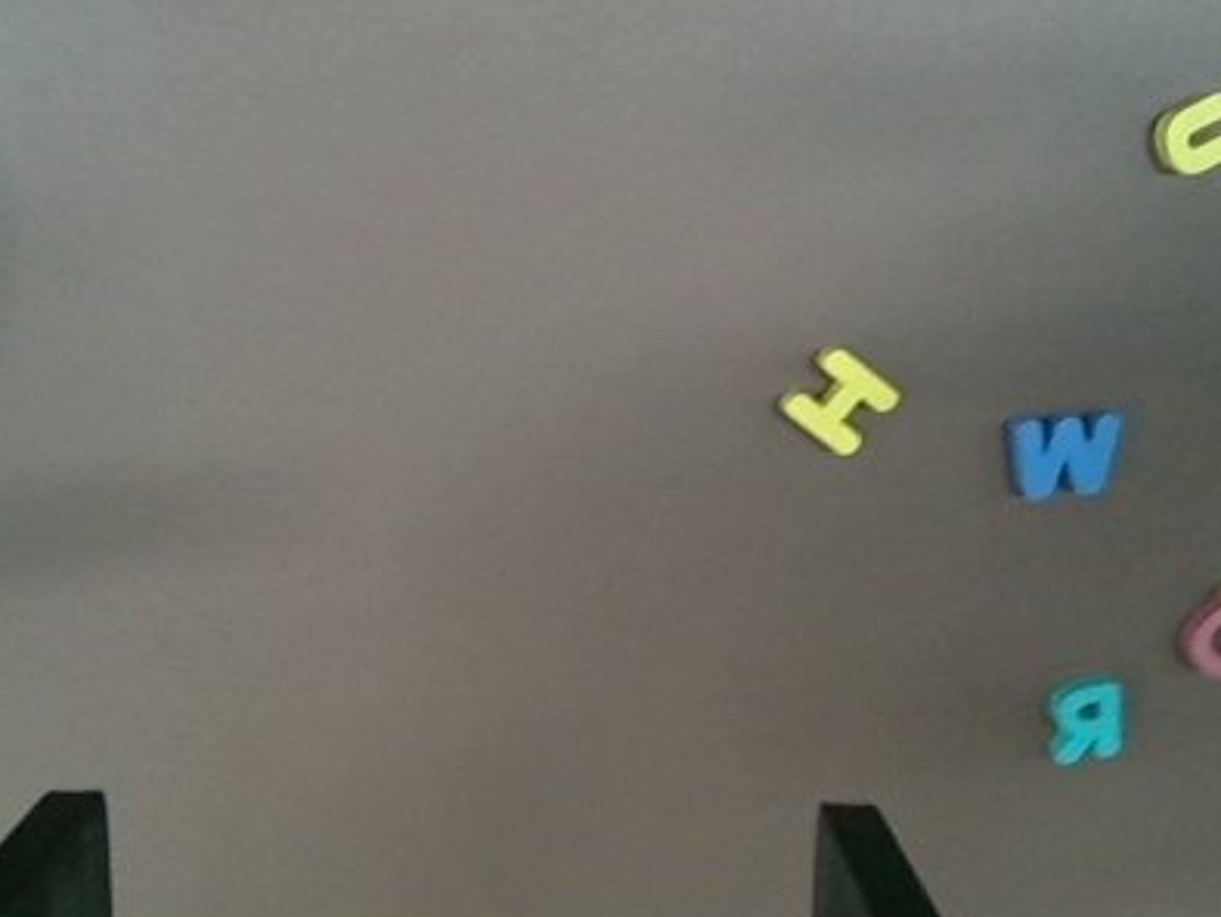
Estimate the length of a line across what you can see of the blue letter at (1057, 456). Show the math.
Actual size ≈ 3.9 cm
Endpoints: (1013, 461), (1114, 451)
Size in the image = √((1114 - 1013)² + (461 - 451)²) = 101 px
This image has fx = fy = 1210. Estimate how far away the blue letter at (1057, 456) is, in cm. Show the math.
Distance from the camera = focal length × actual size / size in the image = 1210 × 3.9 / 101 = 46.7 cm
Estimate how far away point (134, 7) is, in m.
0.376
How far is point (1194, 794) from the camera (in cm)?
50.0
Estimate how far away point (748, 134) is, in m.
0.402
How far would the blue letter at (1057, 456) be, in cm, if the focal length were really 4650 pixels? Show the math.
Distance from the camera = focal length × actual size / size in the image = 4650 × 3.9 / 101 = 179.6 cm
